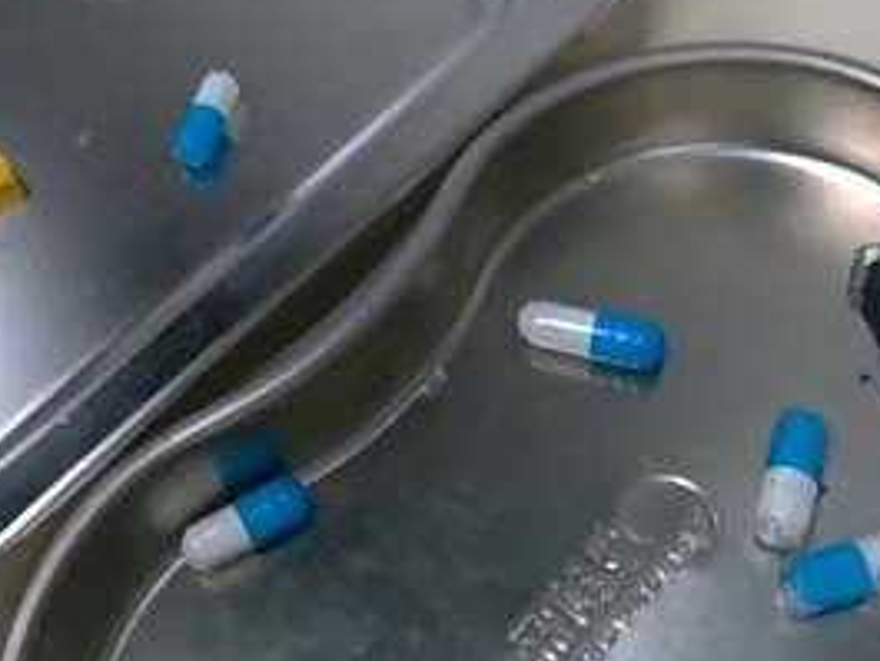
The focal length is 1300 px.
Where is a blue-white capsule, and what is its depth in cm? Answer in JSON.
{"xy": [612, 340], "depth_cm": 19.7}
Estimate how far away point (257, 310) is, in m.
0.194
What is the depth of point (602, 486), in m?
0.191
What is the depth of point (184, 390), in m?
0.190
